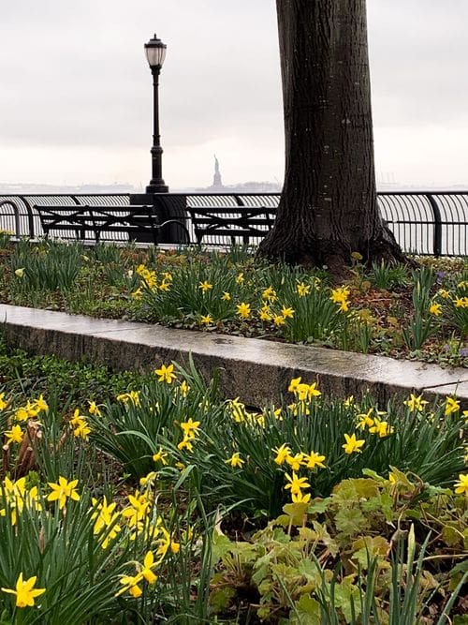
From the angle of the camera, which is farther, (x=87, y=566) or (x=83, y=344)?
(x=83, y=344)

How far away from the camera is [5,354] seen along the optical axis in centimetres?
635

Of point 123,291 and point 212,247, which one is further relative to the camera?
point 212,247

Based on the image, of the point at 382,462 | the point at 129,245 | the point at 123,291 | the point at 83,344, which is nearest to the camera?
the point at 382,462

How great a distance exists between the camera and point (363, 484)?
264 cm

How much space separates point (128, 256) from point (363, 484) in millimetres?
7405

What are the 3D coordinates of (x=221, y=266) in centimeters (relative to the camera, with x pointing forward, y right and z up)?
(684, -9, 32)

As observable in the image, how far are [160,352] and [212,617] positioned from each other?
10.2 feet

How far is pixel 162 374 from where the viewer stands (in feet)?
12.6

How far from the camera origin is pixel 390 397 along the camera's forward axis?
427cm

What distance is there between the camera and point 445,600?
7.80ft

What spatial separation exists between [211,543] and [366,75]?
720 centimetres

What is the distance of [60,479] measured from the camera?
88.7 inches

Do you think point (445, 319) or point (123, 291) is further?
point (123, 291)

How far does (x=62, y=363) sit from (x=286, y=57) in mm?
4274

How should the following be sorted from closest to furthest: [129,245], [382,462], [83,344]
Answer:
1. [382,462]
2. [83,344]
3. [129,245]

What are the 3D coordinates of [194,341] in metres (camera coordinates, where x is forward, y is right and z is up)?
(5.43, -0.22, -0.16)

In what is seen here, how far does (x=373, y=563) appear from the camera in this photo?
1.86m

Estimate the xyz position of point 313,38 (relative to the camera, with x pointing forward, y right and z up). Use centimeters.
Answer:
(856, 70, 241)

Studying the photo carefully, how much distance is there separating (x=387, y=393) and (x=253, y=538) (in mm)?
1868

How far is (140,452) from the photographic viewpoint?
3.36 meters

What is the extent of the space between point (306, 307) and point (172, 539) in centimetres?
327

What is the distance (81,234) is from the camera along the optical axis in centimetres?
1630
